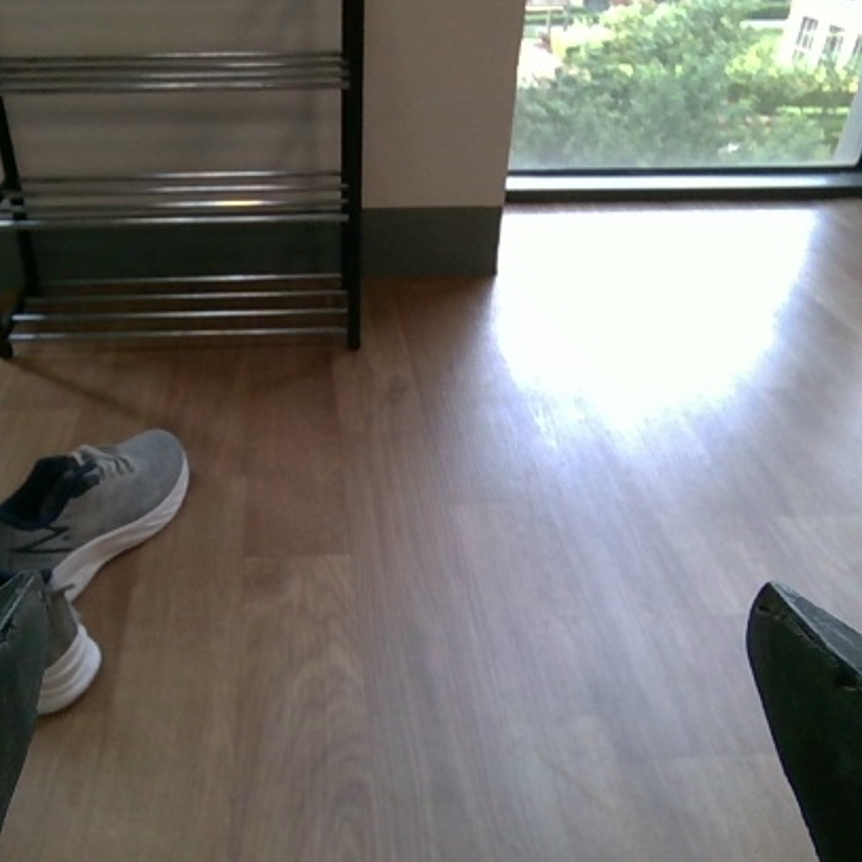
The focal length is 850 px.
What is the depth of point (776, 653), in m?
0.092
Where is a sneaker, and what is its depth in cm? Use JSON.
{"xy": [98, 500], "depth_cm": 77.8}
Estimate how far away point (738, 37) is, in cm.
158.8
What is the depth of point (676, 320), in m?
1.200
